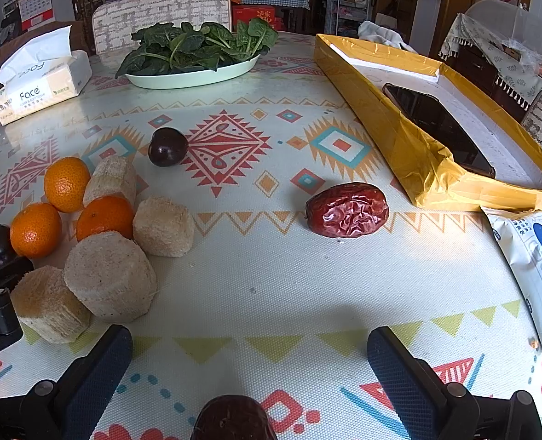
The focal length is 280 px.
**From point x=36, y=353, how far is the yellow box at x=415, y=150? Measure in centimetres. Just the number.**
24.3

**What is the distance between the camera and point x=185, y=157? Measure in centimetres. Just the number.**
19.1

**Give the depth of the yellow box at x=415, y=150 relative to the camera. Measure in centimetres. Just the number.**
16.0

